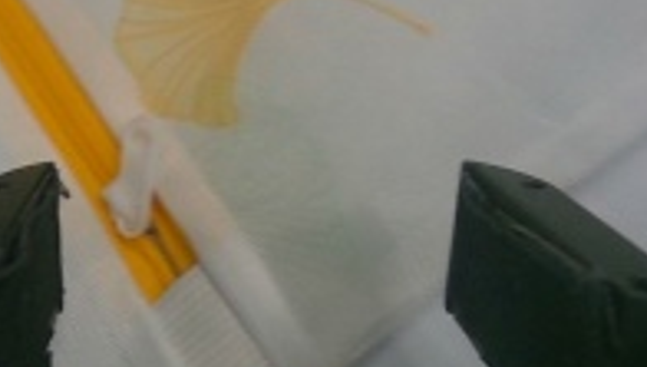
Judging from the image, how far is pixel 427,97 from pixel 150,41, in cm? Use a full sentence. The straight-line distance between pixel 427,97 and pixel 150,41 is 6.0 centimetres.
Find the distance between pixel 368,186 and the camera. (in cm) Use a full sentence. Relative to the camera, pixel 368,186 sits at a depth of 14.6 centimetres.
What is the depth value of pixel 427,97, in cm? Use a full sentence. The picture puts pixel 427,97 at a depth of 15.5 centimetres.
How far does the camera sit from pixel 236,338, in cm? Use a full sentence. The picture puts pixel 236,338 at a depth of 13.1 centimetres.
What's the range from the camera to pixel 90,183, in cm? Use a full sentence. Seen from the camera, pixel 90,183 lies at a depth of 13.8 centimetres.
